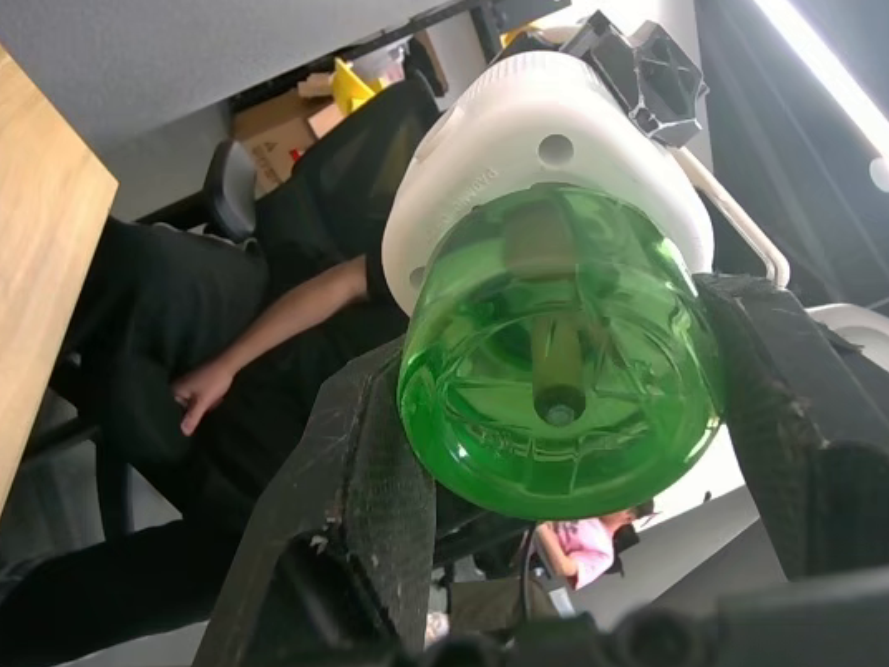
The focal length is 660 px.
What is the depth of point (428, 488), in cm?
9.4
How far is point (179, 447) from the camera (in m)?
0.881
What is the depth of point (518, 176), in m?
0.108
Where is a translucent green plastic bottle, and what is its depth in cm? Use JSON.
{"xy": [559, 380], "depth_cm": 8.3}
